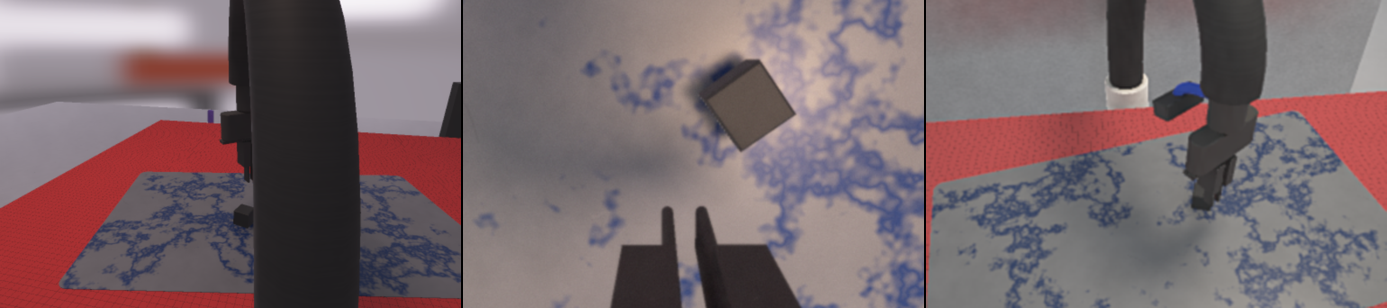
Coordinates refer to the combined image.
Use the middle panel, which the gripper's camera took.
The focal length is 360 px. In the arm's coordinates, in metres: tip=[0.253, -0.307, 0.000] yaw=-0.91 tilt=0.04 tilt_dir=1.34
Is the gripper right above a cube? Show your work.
Cube: at (747, 103)
Spot straight below the gripper: (678, 174)
Offset right in the image: about 0.030 m
Offset up in the image: about 0.044 m
Image right, in the arm's axes = (cos(yaw), sin(yaw)) = (cos(-0.91), sin(-0.91)) = (0.614, -0.790)
Image up, in the arm's axes = (-sin(yaw), cos(yaw)) = (0.790, 0.614)
Move = offset right * image right + offset up * image up = 0.030 * (0.614, -0.790) + 0.044 * (0.790, 0.614) = (0.053, 0.003) m
Target = tip + move = (0.253, -0.307) + (0.053, 0.003) = (0.306, -0.304) m
Length of the move = sqrt(0.053^2 + 0.003^2) = 0.053 m
Lined up (within 0.02 m)? 0.053 >= 0.02, so no
